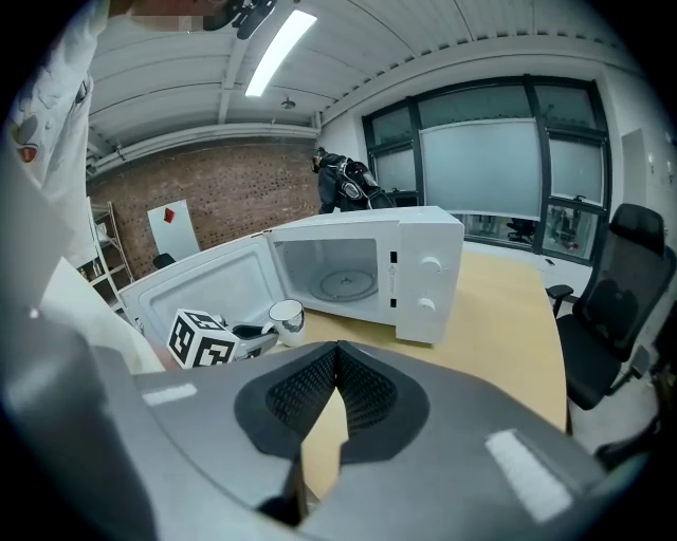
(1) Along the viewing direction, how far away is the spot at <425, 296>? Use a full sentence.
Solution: In this image, the depth of the spot at <425, 296> is roughly 9.9 inches.
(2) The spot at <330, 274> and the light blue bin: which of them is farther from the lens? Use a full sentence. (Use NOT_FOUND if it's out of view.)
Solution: NOT_FOUND
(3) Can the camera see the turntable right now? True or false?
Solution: True.
